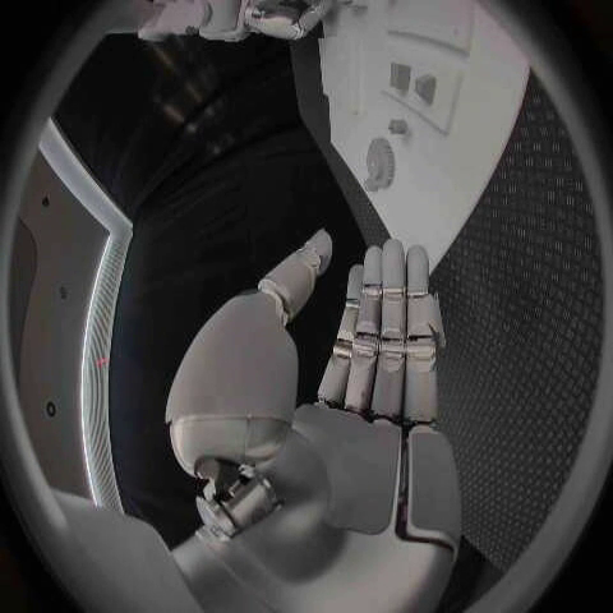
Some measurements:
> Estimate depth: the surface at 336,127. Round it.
~0.34 m
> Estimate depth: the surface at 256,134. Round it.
~1.08 m
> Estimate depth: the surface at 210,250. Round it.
~0.88 m
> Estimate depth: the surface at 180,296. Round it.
~0.80 m
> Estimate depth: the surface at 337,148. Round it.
~0.38 m
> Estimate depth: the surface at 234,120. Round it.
~0.93 m
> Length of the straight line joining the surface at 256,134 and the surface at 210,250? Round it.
~0.88 m
